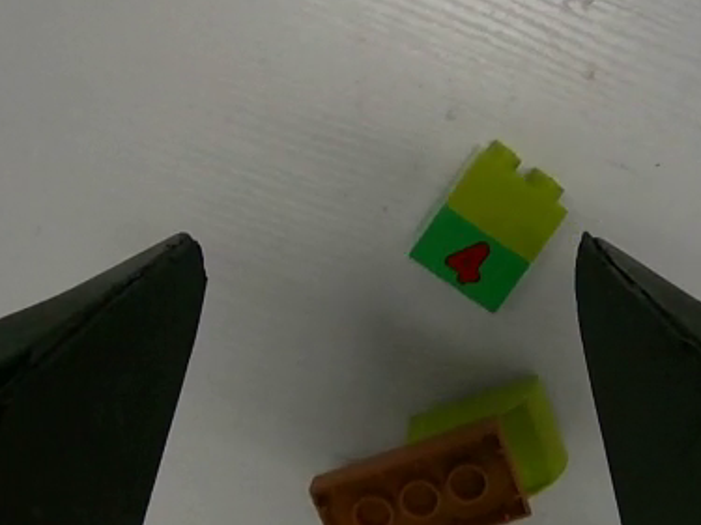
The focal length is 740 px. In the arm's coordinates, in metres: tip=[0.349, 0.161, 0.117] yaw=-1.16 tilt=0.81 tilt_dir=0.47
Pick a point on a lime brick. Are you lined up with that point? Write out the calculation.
Lime brick: at (513, 204)
Going straight down, the gripper lands at: (419, 199)
Error right in the image ≈ 0.030 m
Error up in the image ≈ 0.001 m
Image right, in the arm's axes = (cos(yaw), sin(yaw)) = (cos(-1.16), sin(-1.16)) = (0.399, -0.917)
Image up, in the arm's axes = (-sin(yaw), cos(yaw)) = (0.917, 0.399)
Move = error right × image right + error up × image up = 0.030 × (0.399, -0.917) + 0.001 × (0.917, 0.399) = (0.013, -0.027) m
Goal = tip + move = (0.349, 0.161) + (0.013, -0.027) = (0.362, 0.134) m
Distance to move = √(0.013² + (-0.027)²) = 0.030 m
Lined up (within 0.02 m)? 0.030 ≥ 0.02, so no
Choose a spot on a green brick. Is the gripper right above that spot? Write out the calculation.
Green brick: at (449, 236)
Going straight down, the gripper lands at: (419, 199)
Error right in the image ≈ 0.011 m
Error up in the image ≈ -0.008 m
Image right, in the arm's axes = (cos(yaw), sin(yaw)) = (cos(-1.16), sin(-1.16)) = (0.399, -0.917)
Image up, in the arm's axes = (-sin(yaw), cos(yaw)) = (0.917, 0.399)
Move = error right × image right + error up × image up = 0.011 × (0.399, -0.917) + (-0.008) × (0.917, 0.399) = (-0.003, -0.013) m
Goal = tip + move = (0.349, 0.161) + (-0.003, -0.013) = (0.346, 0.148) m
Distance to move = √((-0.003)² + (-0.013)²) = 0.013 m
Lined up (within 0.02 m)? 0.013 < 0.02, so yes
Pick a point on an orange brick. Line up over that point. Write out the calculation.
Orange brick: at (415, 497)
Going straight down, the gripper lands at: (419, 199)
Error right in the image ≈ 0.001 m
Error up in the image ≈ -0.094 m
Image right, in the arm's axes = (cos(yaw), sin(yaw)) = (cos(-1.16), sin(-1.16)) = (0.399, -0.917)
Image up, in the arm's axes = (-sin(yaw), cos(yaw)) = (0.917, 0.399)
Move = error right × image right + error up × image up = 0.001 × (0.399, -0.917) + (-0.094) × (0.917, 0.399) = (-0.086, -0.038) m
Goal = tip + move = (0.349, 0.161) + (-0.086, -0.038) = (0.263, 0.123) m
Distance to move = √((-0.086)² + (-0.038)²) = 0.094 m
Lined up before moving (within 0.02 m)? 0.094 ≥ 0.02, so no
